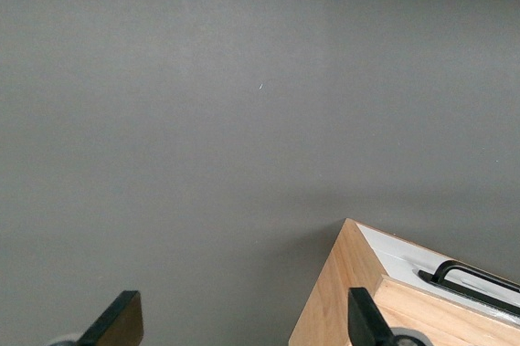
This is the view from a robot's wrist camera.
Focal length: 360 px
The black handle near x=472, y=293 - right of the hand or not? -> Yep.
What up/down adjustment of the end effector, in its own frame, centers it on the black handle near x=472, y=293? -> 10.6 cm down.
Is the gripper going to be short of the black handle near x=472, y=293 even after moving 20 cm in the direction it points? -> Yep.
